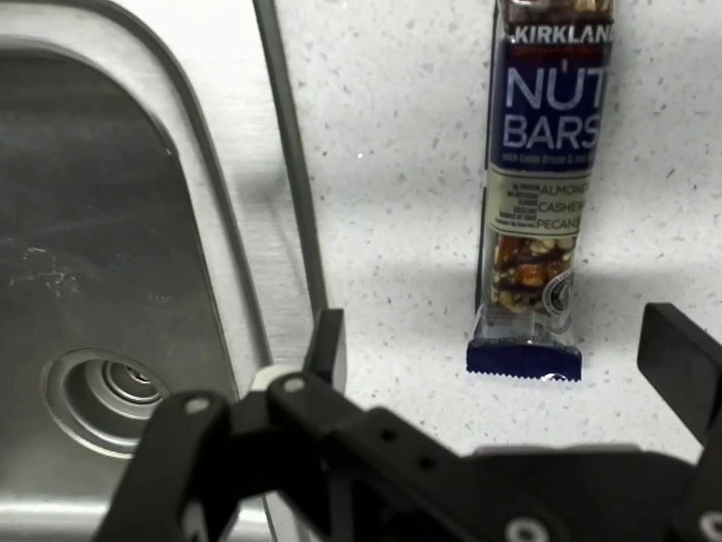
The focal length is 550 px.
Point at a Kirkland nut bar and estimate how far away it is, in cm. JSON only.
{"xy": [553, 32], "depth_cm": 15.9}
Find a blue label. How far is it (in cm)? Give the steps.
Pixel: (550, 76)
Edge pixels: (492, 92), (602, 100)
Span in the image = √((602 − 492)² + (100 − 92)²) = 110 px
Real span ≈ 3.3 cm
Depth = focal length × real span / span in the image = 550 × 3.3 / 110 = 16.5 cm
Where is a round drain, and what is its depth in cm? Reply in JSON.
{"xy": [104, 392], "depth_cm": 47.7}
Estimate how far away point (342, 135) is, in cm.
19.9
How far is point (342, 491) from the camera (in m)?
0.097
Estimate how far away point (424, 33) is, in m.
0.180
